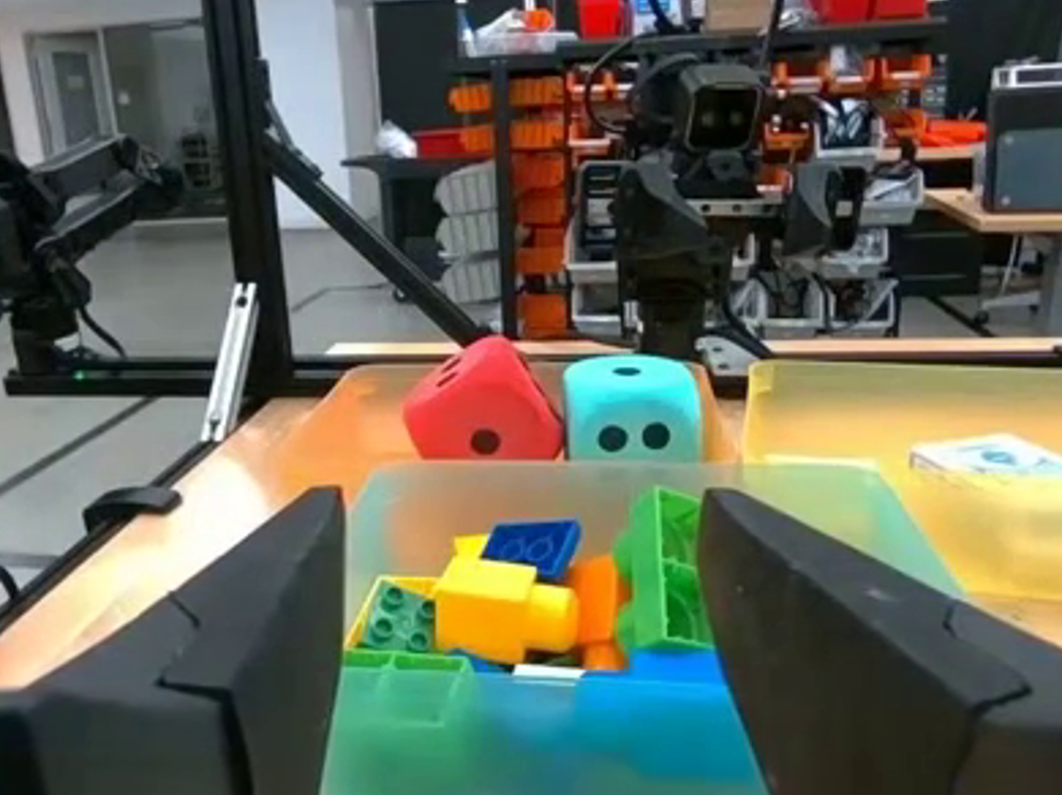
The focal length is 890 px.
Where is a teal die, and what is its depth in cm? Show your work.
Pixel: (635, 415)
Opposite edges: (567, 408), (701, 408)
Size in the image = 701 - 567 = 134 px
Real size ~ 7.7 cm
Depth = focal length * real size / size in the image = 890 * 7.7 / 134 = 51.1 cm
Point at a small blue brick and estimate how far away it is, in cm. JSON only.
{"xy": [532, 543], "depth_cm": 39.6}
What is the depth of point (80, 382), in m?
0.854
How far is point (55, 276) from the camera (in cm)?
83.7
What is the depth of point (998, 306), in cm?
359.0
